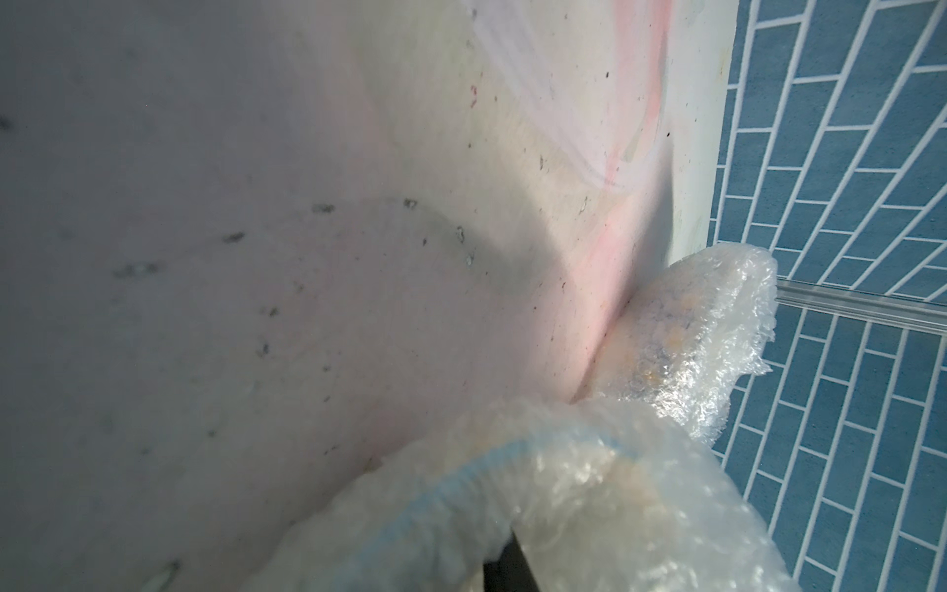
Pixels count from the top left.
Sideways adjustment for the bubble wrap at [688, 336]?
right by 14.0 cm
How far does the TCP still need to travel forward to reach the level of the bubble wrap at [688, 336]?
approximately 11.6 cm
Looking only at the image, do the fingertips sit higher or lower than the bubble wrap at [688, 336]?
lower
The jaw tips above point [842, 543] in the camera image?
yes
